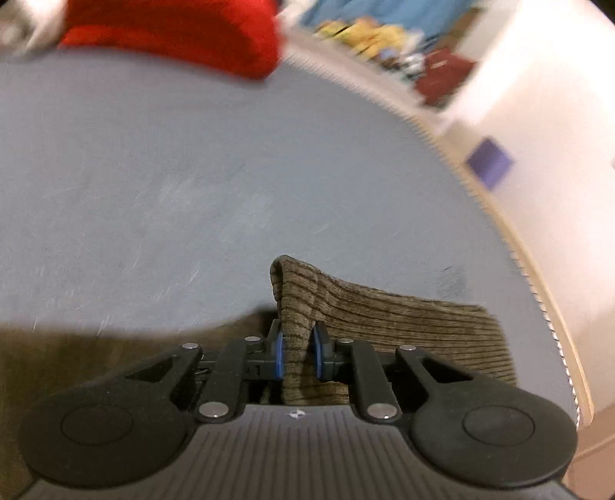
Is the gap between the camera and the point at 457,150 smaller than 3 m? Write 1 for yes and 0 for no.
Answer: 1
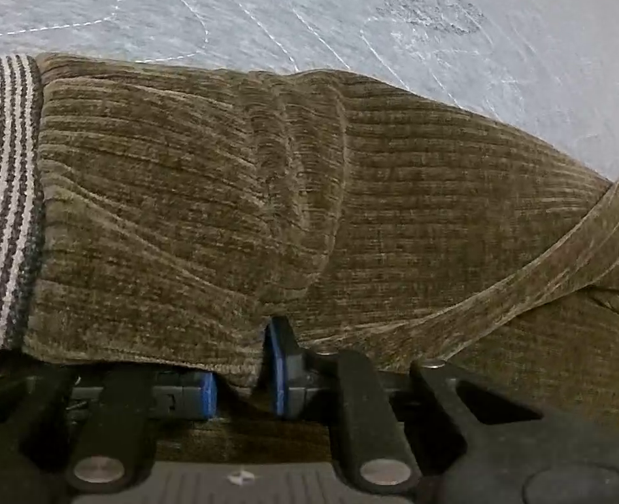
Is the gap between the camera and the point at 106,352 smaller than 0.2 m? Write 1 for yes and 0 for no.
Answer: 1
